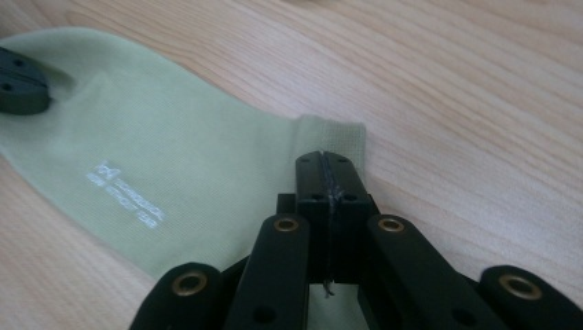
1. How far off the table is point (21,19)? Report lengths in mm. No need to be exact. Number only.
0
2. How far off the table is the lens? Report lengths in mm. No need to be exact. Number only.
114
